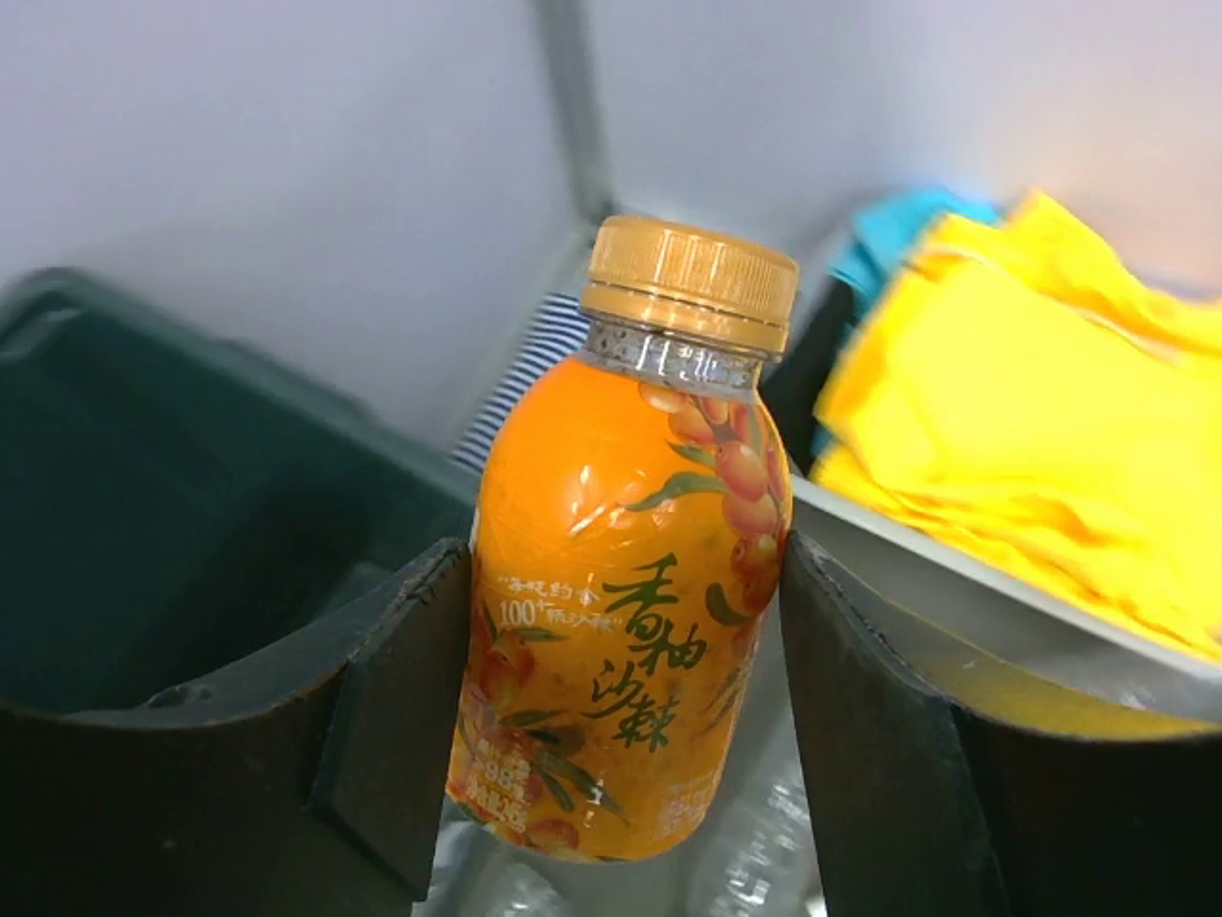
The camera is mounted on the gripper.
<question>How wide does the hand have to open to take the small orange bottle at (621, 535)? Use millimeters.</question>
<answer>55 millimeters</answer>
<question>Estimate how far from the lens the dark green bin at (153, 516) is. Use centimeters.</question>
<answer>42.3 centimeters</answer>
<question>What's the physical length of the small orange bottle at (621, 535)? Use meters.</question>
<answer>0.112 meters</answer>
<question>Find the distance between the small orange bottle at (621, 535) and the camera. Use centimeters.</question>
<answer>11.7 centimeters</answer>
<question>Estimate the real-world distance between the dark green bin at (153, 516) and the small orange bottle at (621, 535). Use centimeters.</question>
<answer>40.7 centimeters</answer>
